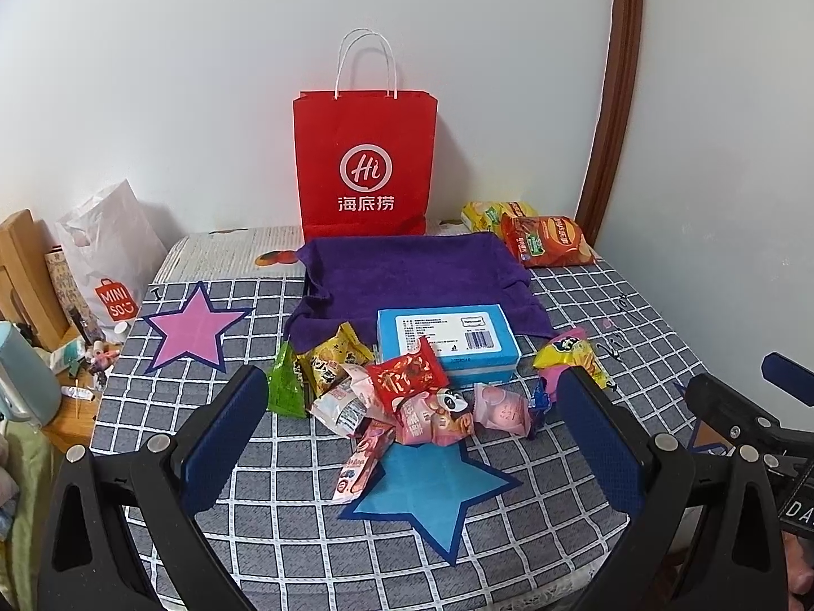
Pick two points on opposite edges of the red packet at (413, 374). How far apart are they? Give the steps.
Physical size ≈ 7.3 cm
Endpoints: (376, 395), (439, 361)
Apparent size = √((439 - 376)² + (395 - 361)²) = 72 px
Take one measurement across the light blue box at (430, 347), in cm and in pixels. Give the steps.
Physical size ≈ 16.1 cm
Endpoints: (378, 350), (517, 344)
Apparent size = √((517 - 378)² + (350 - 344)²) = 139 px
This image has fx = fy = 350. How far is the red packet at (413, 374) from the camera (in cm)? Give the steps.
Depth = focal length × physical size / apparent size = 350 × 7.3 / 72 = 35.5 cm
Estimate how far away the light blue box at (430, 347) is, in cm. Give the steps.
Depth = focal length × physical size / apparent size = 350 × 16.1 / 139 = 40.5 cm
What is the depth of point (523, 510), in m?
0.270
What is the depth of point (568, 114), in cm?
69.0
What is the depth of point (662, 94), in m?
0.542
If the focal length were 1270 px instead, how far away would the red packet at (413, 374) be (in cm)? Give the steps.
Depth = focal length × physical size / apparent size = 1270 × 7.3 / 72 = 128.8 cm
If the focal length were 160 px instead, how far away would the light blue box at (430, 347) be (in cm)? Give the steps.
Depth = focal length × physical size / apparent size = 160 × 16.1 / 139 = 18.5 cm
